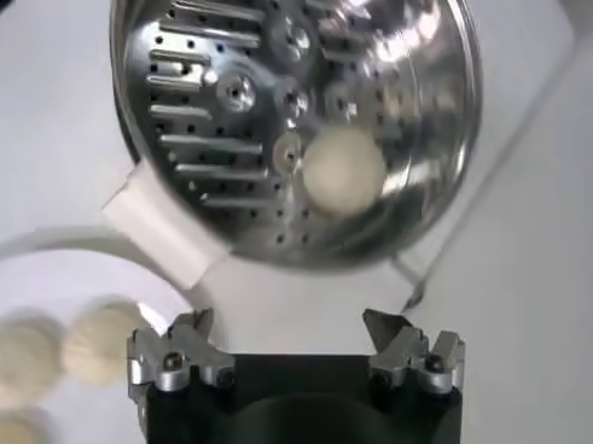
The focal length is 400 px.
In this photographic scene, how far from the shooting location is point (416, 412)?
0.14m

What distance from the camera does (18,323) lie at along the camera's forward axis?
38.2 centimetres

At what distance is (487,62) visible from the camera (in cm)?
64.6

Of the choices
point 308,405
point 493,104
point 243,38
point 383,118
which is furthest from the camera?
point 493,104

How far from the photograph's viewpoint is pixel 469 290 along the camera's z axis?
2.032 ft

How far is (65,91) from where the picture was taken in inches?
16.10

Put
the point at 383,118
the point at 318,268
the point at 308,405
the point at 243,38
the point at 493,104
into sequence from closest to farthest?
the point at 308,405, the point at 318,268, the point at 243,38, the point at 383,118, the point at 493,104

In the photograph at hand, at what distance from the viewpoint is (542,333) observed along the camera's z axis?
2.221 feet

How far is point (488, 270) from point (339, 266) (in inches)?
17.19

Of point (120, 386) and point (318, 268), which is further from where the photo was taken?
point (120, 386)

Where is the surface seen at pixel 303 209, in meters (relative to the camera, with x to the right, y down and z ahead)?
(0.006, -0.011, 0.359)

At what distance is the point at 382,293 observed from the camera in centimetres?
56.4

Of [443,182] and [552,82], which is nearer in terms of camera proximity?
[443,182]

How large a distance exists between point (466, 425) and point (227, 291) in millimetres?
432

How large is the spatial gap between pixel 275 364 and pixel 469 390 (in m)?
0.57

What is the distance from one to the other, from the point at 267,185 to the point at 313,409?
9.37 inches

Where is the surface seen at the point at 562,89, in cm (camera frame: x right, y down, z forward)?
(43.6, -21.7, 67.6)

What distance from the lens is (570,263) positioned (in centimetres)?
70.3

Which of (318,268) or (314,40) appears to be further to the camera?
(314,40)

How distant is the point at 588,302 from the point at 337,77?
64.4cm

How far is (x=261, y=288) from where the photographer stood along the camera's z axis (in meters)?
0.49

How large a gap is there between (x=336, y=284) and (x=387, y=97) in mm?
252

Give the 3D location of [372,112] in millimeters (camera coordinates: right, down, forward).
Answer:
(72, -105, 386)
